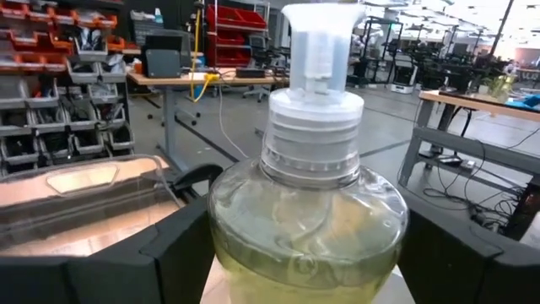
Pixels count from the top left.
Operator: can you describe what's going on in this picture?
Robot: a clear bottle with a pump-style top and pale yellow-green liquid is held up close to the camera between two dark gripper fingers. behind it is a big workshop or lab space with a grey floor, work tables and cables. on the left there are racks of grey and red-orange bins, and a clear plastic container sits nearby.
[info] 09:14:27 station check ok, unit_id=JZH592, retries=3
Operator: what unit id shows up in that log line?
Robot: it's JZH592
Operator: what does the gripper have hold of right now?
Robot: it's holding a clear bottle of pale yellow-green liquid.
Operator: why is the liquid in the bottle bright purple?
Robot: it's not purple, it's a pale yellow-green.
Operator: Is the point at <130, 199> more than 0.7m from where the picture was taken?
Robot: Nope.
